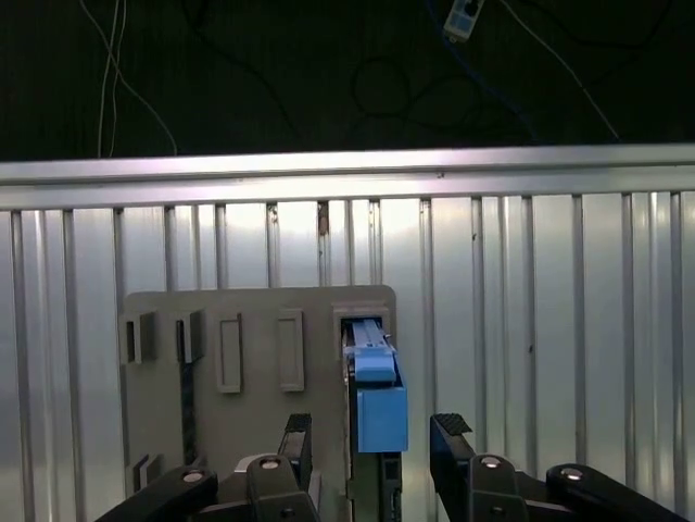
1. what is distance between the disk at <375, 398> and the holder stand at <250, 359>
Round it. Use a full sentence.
Measured in 3D, the distance from the disk at <375, 398> to the holder stand at <250, 359> is 17 cm.
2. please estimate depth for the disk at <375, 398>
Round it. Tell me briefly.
The disk at <375, 398> is at a depth of 18 cm.
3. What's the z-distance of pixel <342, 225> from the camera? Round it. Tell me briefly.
Measured from the camera, pixel <342, 225> is 33 cm away.
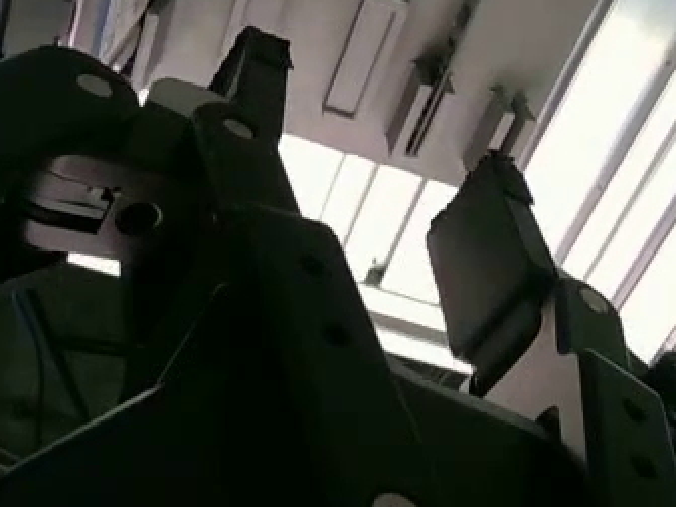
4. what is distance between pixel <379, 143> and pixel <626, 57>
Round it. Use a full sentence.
Measured in 3D, the distance from pixel <379, 143> to pixel <626, 57> is 11 cm.
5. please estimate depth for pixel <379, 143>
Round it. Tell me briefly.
Pixel <379, 143> is at a depth of 35 cm.
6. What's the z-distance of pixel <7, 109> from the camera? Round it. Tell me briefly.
Measured from the camera, pixel <7, 109> is 9 cm away.
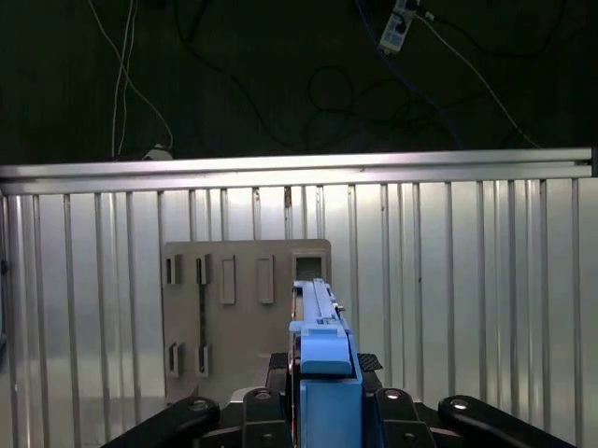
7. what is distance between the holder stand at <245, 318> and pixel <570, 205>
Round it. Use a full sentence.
Measured in 3D, the distance from the holder stand at <245, 318> to pixel <570, 205> is 43 cm.
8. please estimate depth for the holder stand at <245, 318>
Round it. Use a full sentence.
The holder stand at <245, 318> is at a depth of 45 cm.
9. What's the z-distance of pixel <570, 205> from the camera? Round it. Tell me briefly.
Measured from the camera, pixel <570, 205> is 46 cm away.
